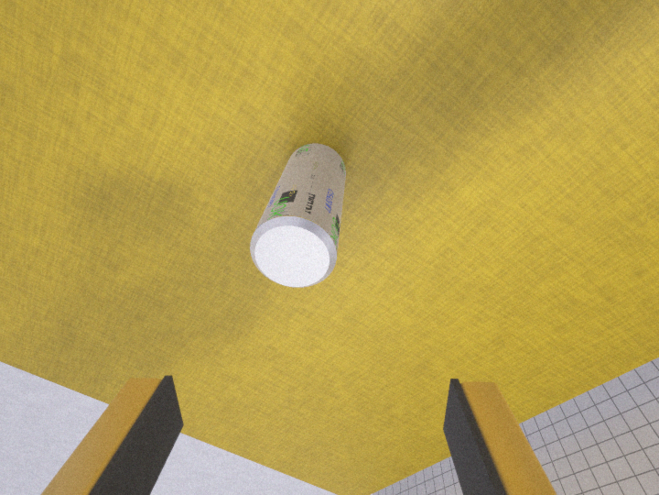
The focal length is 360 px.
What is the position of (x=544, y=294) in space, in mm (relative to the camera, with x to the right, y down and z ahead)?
(230, 51, 381)

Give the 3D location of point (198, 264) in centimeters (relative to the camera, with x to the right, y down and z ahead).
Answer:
(-14.7, 1.9, 39.7)

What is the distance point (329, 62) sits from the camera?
27.2 centimetres

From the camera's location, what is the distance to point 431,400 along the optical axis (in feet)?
1.653

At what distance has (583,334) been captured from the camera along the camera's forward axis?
16.09 inches

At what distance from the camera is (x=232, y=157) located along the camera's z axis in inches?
12.65

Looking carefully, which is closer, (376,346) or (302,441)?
(376,346)

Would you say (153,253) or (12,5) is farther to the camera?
(153,253)

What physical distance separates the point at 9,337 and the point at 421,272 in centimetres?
57.3

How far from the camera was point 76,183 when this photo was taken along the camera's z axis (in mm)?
351

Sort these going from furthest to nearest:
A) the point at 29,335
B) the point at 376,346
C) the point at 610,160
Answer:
the point at 29,335, the point at 376,346, the point at 610,160

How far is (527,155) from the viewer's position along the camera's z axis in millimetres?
299

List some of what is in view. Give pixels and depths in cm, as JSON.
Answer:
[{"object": "can", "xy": [302, 219], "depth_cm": 20.0}]

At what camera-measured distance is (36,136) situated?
325 millimetres

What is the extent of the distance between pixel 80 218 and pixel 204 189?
0.486 ft

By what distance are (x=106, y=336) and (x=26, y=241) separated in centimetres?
15.8

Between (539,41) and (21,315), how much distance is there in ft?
2.120

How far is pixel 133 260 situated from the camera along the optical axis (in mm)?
402
